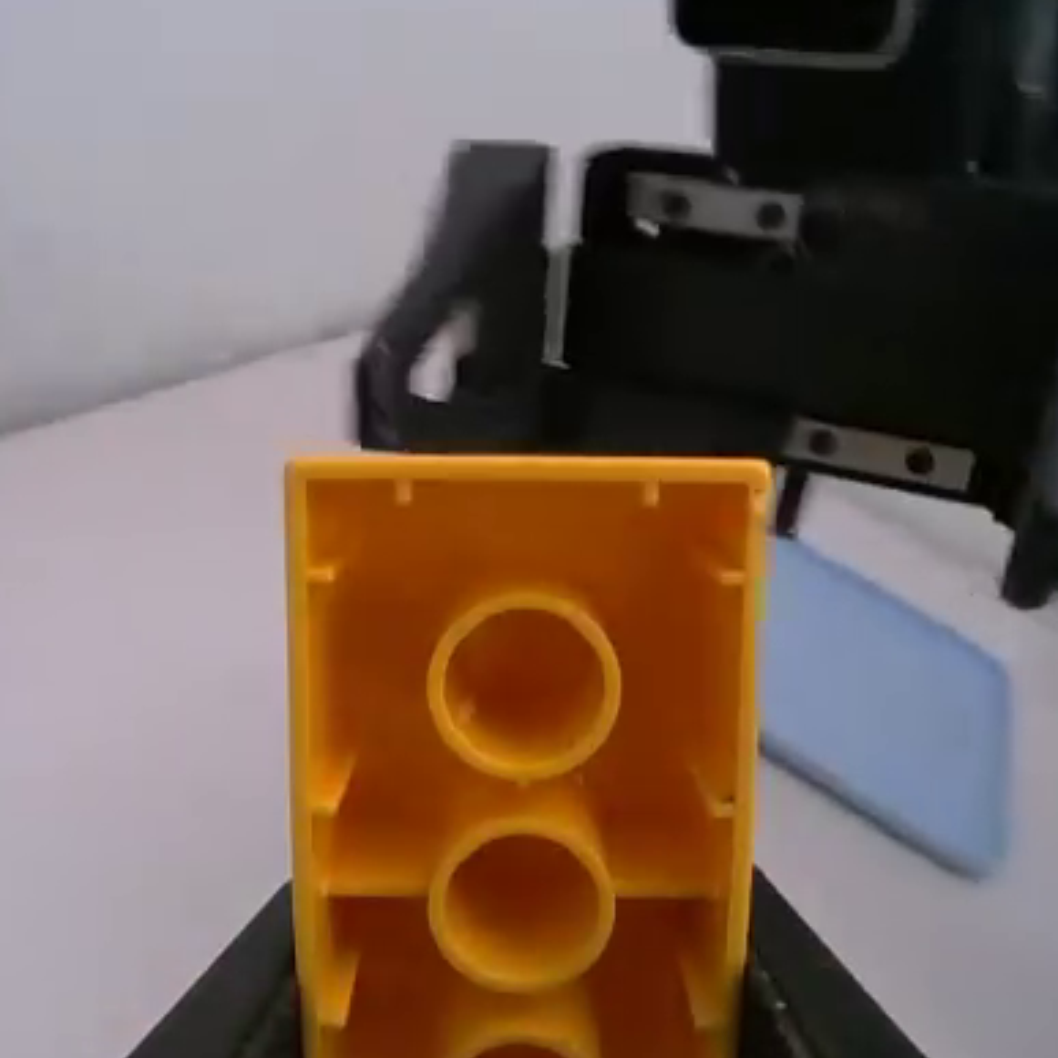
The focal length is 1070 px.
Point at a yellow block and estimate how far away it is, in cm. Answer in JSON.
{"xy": [526, 731], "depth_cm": 8.0}
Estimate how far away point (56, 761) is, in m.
0.41
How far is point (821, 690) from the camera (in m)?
0.66
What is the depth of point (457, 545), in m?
0.08
